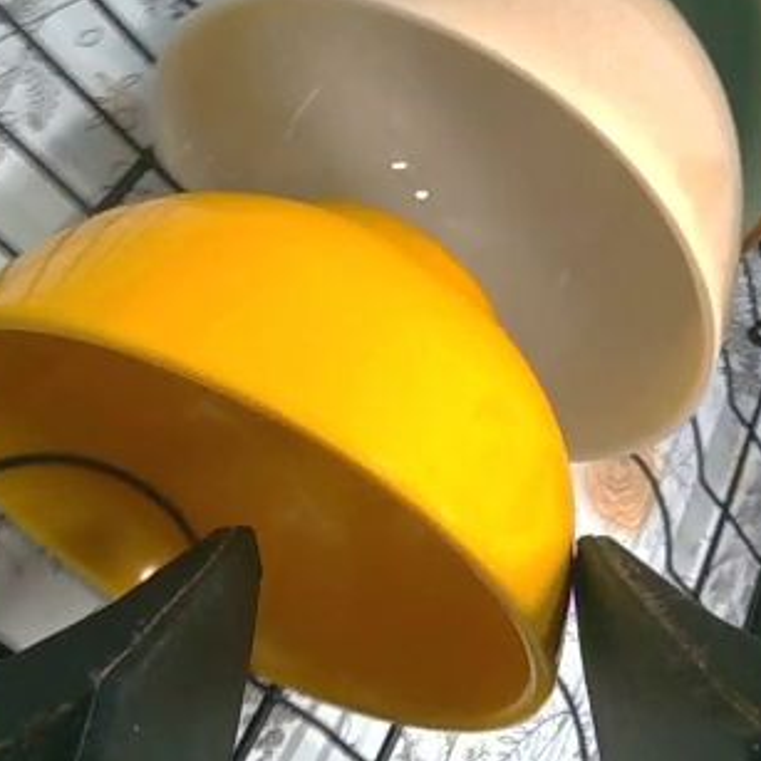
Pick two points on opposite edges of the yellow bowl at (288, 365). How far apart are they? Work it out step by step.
True size ~ 8.6 cm
Edges: (54, 241), (563, 620)
Size in pixels = sqrt((563 - 54)**2 + (620 - 241)**2) = 635 px
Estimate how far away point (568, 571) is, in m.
0.140
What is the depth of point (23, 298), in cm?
12.1
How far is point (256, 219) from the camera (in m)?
0.128
